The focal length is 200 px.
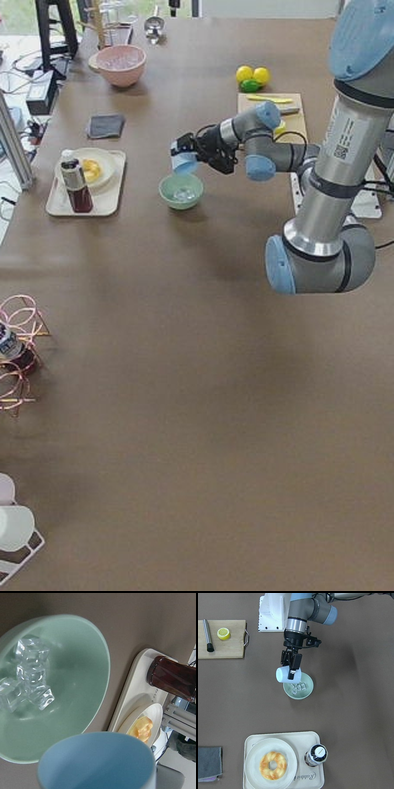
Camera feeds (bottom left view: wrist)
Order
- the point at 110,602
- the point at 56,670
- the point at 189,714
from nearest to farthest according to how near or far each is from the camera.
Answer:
1. the point at 56,670
2. the point at 110,602
3. the point at 189,714

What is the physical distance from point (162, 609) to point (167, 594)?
24 millimetres

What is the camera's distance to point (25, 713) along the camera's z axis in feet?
0.711

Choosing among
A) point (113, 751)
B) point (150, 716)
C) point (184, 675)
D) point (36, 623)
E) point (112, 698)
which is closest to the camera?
point (36, 623)

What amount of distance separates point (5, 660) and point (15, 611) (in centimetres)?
4.3

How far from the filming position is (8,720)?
199 mm

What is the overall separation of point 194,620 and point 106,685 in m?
0.415

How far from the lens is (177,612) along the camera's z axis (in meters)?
0.432

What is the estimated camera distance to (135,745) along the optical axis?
15.7 cm

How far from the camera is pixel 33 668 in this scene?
20.4 cm

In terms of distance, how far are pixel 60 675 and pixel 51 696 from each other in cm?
2.7

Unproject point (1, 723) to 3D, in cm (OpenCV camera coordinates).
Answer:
(-9.3, 3.1, 19.0)

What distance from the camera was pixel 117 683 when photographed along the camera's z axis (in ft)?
1.171

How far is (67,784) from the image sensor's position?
14.6 cm

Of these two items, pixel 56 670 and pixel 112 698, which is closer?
pixel 56 670

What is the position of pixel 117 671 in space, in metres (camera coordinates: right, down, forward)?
(0.033, -0.032, 0.343)

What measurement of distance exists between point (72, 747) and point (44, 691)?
0.300 feet

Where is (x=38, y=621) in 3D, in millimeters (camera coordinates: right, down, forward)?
(-40, -46, 133)

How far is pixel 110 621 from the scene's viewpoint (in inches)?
10.92

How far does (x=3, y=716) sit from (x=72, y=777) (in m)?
0.095

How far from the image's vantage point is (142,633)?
357mm

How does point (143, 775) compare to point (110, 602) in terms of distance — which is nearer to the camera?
point (143, 775)

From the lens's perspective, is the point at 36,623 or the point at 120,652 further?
the point at 120,652
